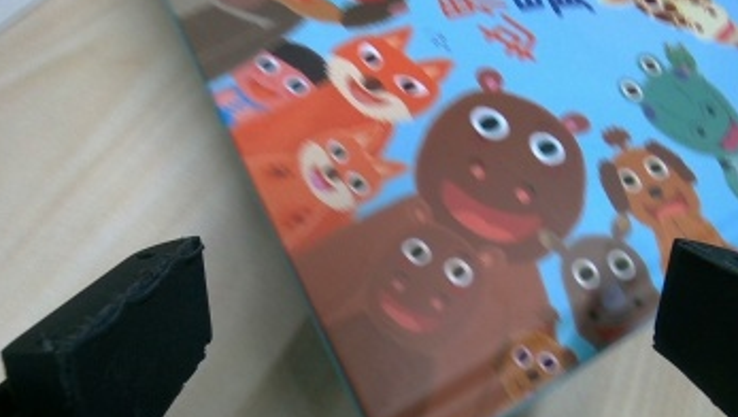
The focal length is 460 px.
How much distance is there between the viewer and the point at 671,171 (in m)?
0.111

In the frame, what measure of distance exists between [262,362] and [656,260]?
9.8 cm

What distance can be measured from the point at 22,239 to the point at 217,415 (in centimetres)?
7.1

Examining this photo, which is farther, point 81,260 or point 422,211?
point 81,260

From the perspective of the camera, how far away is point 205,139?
5.84 inches

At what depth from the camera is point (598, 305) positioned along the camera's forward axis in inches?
3.82

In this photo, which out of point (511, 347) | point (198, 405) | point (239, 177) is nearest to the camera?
point (511, 347)

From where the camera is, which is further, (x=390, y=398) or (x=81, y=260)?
(x=81, y=260)

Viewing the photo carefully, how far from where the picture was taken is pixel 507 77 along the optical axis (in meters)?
0.120

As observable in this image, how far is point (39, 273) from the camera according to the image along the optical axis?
12.4cm

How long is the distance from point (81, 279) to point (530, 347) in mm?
114

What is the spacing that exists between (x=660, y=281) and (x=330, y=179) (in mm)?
75

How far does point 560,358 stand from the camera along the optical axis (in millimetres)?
98

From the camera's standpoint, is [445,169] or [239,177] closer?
[445,169]

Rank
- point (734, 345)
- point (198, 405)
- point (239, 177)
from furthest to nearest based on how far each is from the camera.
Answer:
1. point (239, 177)
2. point (198, 405)
3. point (734, 345)

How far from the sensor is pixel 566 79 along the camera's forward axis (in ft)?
0.405

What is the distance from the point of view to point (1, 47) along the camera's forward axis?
0.507ft

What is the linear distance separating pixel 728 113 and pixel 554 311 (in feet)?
0.292

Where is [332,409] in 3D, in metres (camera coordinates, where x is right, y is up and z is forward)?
(-0.009, -0.051, 0.117)

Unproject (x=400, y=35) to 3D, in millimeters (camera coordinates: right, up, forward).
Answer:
(9, 46, 123)

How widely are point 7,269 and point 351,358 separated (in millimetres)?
100

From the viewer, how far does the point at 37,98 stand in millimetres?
148

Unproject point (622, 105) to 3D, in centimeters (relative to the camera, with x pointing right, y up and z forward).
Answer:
(6.9, 2.8, 12.2)
